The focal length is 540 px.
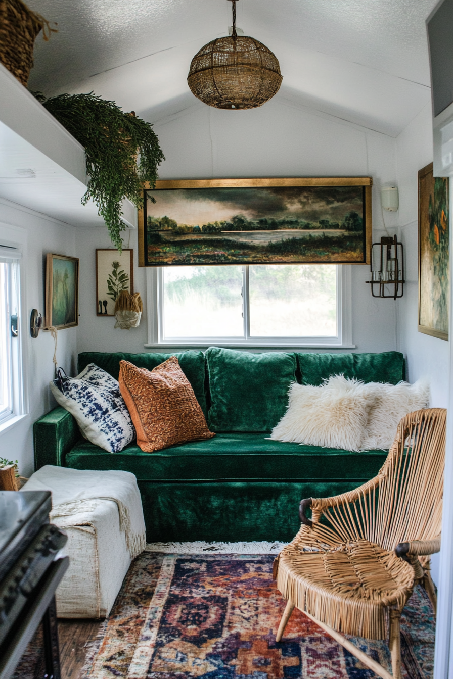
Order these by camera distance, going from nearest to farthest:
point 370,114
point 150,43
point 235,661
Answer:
point 235,661 → point 150,43 → point 370,114

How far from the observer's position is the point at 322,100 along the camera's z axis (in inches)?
143

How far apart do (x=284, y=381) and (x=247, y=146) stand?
1741 millimetres

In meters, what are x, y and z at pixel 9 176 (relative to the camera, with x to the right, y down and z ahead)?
(-0.92, -0.69, 2.27)

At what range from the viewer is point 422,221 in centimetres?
316

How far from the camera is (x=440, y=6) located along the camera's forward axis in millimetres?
1424

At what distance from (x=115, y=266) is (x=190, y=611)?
2478 millimetres

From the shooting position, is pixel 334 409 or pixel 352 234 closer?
pixel 334 409

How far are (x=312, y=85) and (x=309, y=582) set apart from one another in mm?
2936

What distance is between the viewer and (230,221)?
3.92 meters

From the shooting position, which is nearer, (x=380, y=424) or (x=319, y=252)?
(x=380, y=424)

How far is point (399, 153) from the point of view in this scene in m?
3.77

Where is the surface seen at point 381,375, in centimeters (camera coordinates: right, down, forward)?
(104, 24, 360)

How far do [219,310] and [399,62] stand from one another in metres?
2.05

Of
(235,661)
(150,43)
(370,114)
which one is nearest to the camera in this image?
(235,661)

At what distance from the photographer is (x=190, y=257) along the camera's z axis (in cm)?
393

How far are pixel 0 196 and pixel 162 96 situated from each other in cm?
140

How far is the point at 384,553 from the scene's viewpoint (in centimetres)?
221

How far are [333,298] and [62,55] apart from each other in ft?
7.97

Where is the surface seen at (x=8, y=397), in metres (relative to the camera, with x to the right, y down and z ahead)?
(-1.19, 0.32, 2.92)

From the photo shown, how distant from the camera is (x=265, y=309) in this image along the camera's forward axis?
4055 mm

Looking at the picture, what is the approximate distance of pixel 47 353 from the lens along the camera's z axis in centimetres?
338

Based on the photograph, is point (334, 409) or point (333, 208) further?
point (333, 208)
